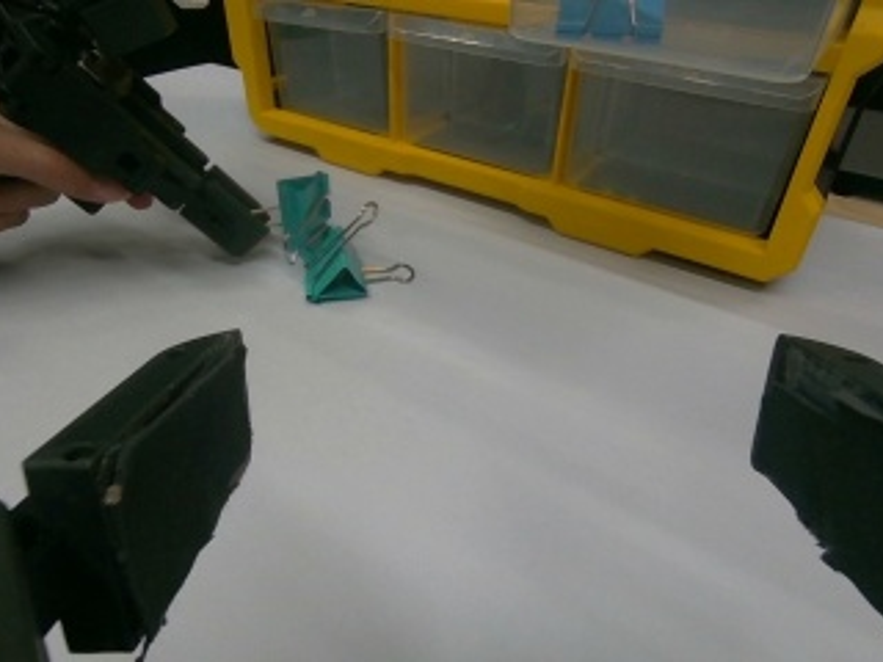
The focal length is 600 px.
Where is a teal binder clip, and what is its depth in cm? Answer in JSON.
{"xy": [338, 279], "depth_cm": 30.7}
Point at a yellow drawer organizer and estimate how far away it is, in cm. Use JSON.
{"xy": [613, 153], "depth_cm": 33.1}
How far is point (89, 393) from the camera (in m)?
0.25
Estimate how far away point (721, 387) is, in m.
0.25
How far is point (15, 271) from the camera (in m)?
0.32
